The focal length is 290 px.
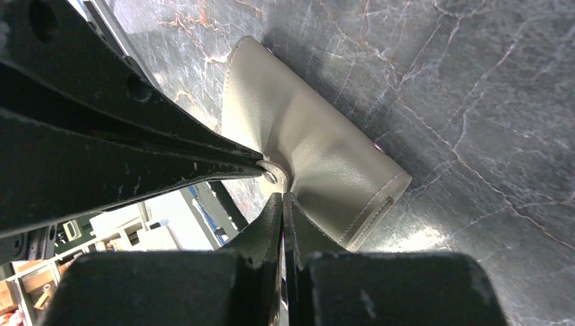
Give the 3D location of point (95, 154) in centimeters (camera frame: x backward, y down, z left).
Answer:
(-7.0, -0.2, 4.6)

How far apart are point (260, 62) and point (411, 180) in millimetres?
86

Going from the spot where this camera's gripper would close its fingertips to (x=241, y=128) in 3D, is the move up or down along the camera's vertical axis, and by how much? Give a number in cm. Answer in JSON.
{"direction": "up", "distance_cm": 3.6}

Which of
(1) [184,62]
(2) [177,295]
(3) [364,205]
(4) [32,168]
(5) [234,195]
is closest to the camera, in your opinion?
(2) [177,295]

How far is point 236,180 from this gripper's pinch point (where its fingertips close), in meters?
0.110

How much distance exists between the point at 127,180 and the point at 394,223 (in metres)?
0.105

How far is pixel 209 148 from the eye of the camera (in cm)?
11.6

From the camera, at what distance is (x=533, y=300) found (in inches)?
3.66

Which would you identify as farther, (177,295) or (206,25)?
(206,25)

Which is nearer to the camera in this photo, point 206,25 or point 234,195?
point 206,25

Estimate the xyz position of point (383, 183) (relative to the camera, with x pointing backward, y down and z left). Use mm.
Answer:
(-108, 7, -36)

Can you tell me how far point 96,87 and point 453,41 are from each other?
0.096 meters

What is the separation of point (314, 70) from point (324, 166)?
0.043 metres

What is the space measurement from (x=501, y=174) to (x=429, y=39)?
0.046 m

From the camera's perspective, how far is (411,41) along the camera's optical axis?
0.304 ft

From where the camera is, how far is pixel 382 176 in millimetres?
109

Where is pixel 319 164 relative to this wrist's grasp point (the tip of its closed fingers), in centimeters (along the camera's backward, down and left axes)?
(2.3, -1.7, -1.5)

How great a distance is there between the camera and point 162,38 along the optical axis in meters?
0.265

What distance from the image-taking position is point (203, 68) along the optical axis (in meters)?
0.220

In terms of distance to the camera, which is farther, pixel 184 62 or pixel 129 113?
pixel 184 62

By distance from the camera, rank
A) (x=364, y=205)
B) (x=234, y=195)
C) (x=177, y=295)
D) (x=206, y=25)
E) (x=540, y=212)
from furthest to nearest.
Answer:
(x=234, y=195) → (x=206, y=25) → (x=364, y=205) → (x=540, y=212) → (x=177, y=295)

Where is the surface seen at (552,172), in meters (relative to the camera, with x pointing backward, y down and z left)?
(-0.077, 0.002, -0.070)

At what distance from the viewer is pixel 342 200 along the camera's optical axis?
119mm

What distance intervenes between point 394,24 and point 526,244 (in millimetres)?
80

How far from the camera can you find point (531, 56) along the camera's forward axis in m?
0.071

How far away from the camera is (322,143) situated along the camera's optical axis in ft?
0.406

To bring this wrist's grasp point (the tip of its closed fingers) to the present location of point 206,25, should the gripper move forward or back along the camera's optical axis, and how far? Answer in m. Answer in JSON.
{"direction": "forward", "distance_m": 0.043}
